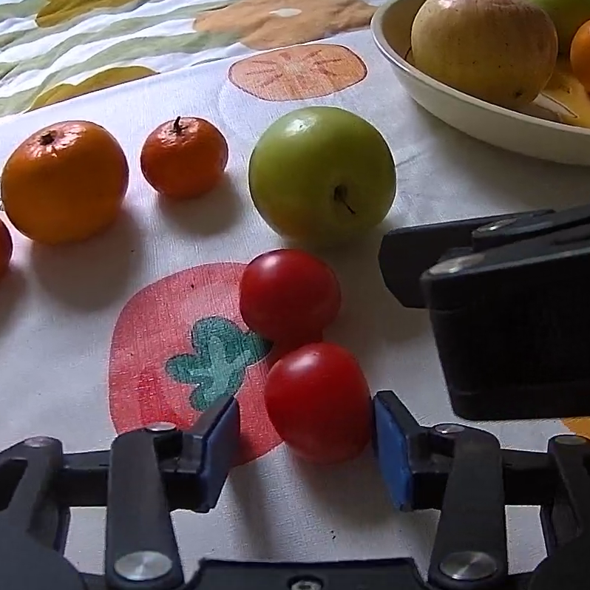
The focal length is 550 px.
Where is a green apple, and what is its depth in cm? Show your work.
Position in the image: (321, 164)
Edge pixels: (248, 175), (395, 175)
Apparent size = 395 - 248 = 147 px
Physical size ≈ 5.4 cm
Depth = focal length * physical size / apparent size = 550 * 5.4 / 147 = 20.2 cm
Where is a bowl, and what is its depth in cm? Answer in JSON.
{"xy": [543, 137], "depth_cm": 21.9}
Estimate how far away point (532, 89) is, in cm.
24.0
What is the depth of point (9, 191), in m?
0.206
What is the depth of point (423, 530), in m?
0.144
